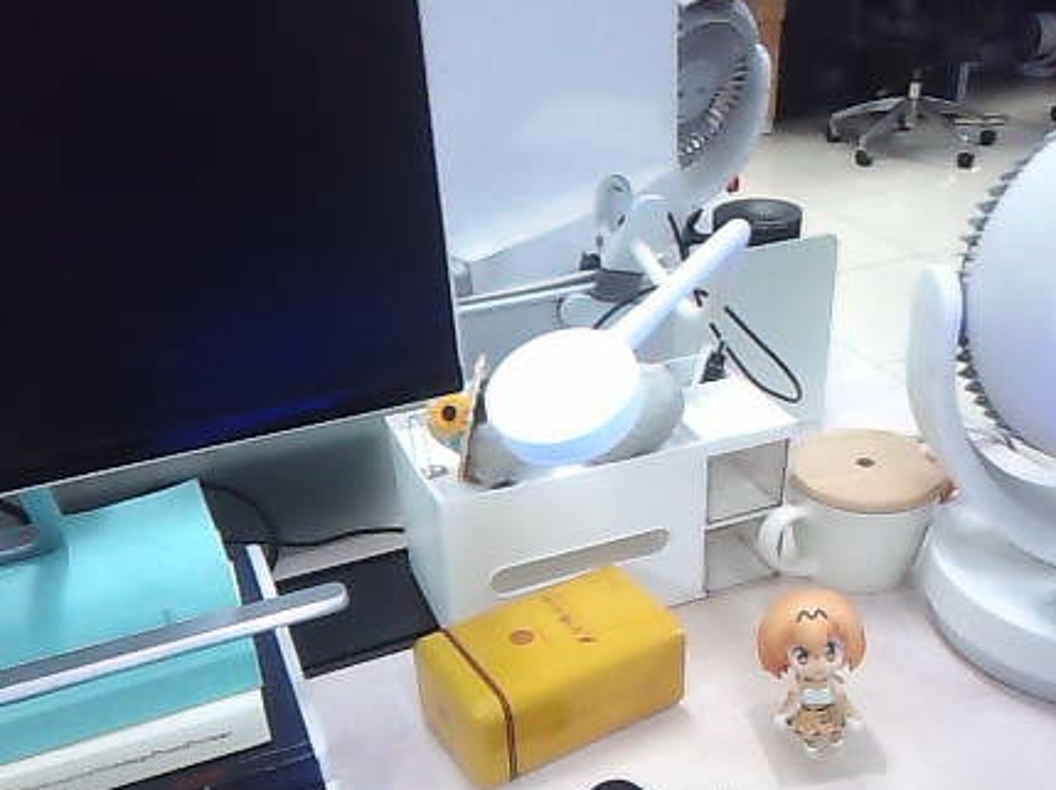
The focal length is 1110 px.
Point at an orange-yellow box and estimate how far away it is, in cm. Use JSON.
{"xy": [555, 668], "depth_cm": 60.3}
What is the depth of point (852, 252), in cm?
358.9
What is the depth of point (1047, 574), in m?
0.671
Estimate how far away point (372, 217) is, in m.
0.549
